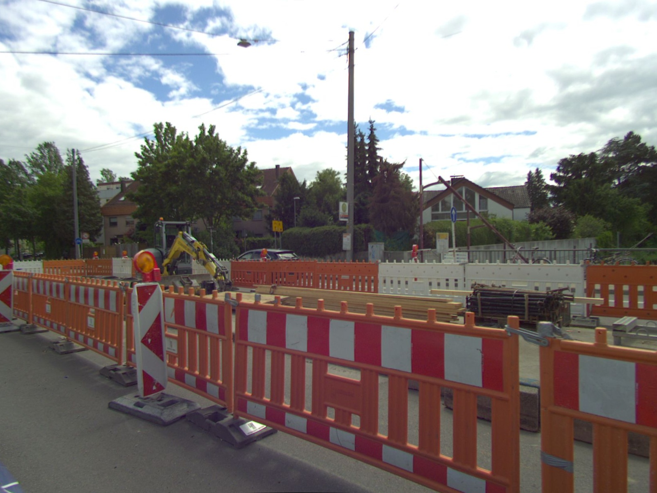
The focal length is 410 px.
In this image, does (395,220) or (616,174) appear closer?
(395,220)

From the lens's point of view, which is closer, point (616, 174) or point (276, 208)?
point (276, 208)

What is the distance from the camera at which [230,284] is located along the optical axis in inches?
391

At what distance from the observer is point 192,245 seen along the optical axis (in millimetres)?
11727

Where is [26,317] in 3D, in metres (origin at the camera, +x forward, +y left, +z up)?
(7.75, 6.00, -1.38)

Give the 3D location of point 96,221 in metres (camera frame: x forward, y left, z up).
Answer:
(50.10, 29.45, 3.10)

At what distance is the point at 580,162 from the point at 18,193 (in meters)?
83.2

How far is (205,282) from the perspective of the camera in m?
10.6

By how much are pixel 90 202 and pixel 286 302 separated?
51800 mm

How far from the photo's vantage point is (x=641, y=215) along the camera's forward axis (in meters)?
64.4

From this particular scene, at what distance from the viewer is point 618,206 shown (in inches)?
2232

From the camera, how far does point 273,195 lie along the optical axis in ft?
139

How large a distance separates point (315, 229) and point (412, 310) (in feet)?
53.6

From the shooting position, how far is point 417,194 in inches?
896

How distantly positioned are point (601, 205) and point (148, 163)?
5423 centimetres

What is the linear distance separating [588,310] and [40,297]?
996 cm

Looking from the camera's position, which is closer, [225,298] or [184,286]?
[225,298]

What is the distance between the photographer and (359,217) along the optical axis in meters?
28.0

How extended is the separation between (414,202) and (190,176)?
1512cm

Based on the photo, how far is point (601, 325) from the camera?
731 centimetres

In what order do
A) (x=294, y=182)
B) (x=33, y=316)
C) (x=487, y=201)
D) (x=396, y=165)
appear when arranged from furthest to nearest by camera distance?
(x=294, y=182) > (x=487, y=201) > (x=396, y=165) > (x=33, y=316)

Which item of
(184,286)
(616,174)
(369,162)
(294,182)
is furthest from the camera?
(616,174)

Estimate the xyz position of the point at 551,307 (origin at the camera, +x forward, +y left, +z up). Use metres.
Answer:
(5.97, -3.11, -0.82)
